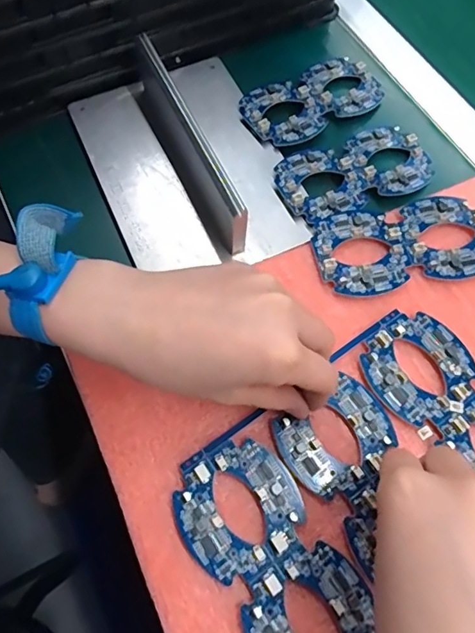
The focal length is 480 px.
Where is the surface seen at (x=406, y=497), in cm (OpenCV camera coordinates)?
(6.7, 7.1, 19.6)

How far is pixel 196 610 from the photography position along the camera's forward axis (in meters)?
0.263

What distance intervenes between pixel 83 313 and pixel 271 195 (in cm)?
19.3

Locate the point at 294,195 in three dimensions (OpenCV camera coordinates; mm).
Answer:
(42, -91, 352)

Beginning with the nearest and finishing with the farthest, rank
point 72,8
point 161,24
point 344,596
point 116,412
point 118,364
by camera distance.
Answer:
1. point 118,364
2. point 344,596
3. point 116,412
4. point 72,8
5. point 161,24

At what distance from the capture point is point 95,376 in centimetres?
30.5

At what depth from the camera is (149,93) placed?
0.405m

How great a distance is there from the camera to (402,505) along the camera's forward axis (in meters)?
0.195

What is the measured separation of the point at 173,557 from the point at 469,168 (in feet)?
1.179

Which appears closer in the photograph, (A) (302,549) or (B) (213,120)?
(A) (302,549)

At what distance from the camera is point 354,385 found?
30.6 centimetres

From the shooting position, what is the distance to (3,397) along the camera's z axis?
0.371 m

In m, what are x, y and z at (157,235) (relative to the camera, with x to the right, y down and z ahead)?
(-0.059, -0.060, 0.346)

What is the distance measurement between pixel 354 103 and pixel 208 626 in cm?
39.0

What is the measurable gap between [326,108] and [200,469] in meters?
0.304

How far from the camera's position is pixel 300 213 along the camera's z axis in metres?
0.352

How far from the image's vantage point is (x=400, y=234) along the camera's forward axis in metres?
0.345

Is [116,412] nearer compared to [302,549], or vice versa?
[302,549]

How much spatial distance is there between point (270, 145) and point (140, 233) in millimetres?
130

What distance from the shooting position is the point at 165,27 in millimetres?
379

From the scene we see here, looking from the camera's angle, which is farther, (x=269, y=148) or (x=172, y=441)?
(x=269, y=148)

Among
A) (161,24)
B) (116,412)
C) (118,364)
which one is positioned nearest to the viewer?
(118,364)

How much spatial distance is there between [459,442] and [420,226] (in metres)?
0.151
